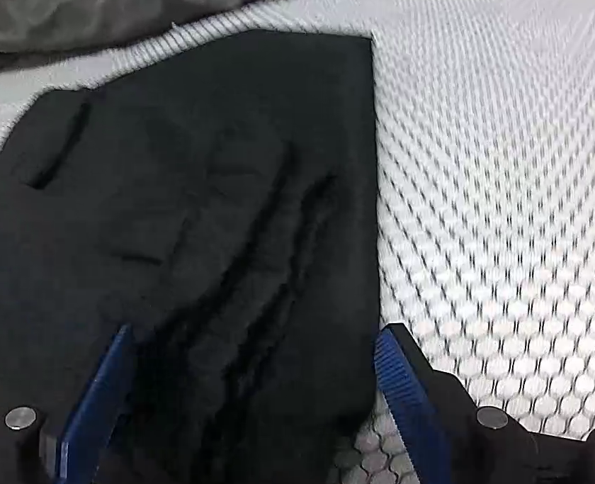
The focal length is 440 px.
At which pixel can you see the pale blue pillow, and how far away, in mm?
No pale blue pillow in view, so I can't say.

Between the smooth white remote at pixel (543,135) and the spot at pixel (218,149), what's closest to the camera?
There isn't a smooth white remote in this view.

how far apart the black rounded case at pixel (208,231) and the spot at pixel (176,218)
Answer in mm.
I don't see the black rounded case anywhere in the frame.

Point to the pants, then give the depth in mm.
(207,216), 183 mm

